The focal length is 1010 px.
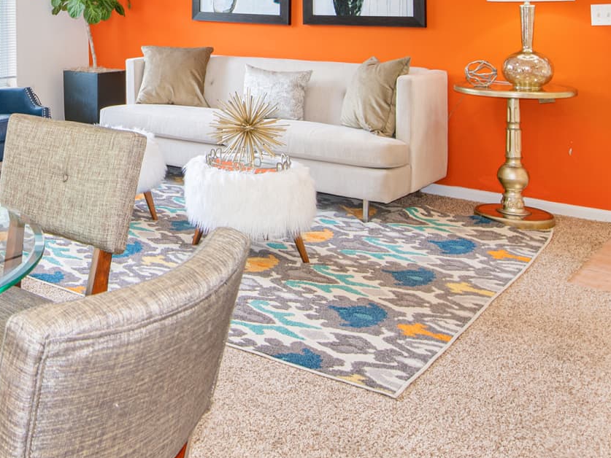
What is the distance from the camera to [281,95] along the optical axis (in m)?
6.08

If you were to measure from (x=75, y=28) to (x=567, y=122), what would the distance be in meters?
3.57

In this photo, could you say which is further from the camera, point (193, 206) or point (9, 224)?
point (193, 206)

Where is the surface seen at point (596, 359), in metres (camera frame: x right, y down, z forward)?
(0.89, 0.41, 3.65)

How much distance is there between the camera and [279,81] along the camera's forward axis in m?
6.12

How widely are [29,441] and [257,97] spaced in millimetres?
5189

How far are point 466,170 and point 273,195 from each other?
2078 mm

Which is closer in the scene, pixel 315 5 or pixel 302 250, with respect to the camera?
pixel 302 250

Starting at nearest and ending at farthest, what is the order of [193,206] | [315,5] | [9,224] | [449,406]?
1. [9,224]
2. [449,406]
3. [193,206]
4. [315,5]

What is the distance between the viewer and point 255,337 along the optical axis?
3610 millimetres

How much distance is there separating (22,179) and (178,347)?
149 cm

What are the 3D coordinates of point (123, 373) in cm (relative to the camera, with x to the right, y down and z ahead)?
(-20, 16, 108)

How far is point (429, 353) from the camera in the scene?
3574 mm

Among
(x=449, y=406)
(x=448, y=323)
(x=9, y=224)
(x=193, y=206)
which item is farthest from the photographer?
(x=193, y=206)

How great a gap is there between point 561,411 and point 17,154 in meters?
1.71

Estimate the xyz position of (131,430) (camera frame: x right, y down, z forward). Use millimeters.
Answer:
(-201, 234, 1163)

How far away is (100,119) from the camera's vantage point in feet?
21.8

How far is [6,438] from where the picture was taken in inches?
40.9

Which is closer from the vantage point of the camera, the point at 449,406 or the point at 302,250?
the point at 449,406

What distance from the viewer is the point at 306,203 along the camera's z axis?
451 centimetres

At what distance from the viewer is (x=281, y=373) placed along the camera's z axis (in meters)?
3.28

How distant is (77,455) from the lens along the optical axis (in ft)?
3.59

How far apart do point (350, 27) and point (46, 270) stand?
2.92m
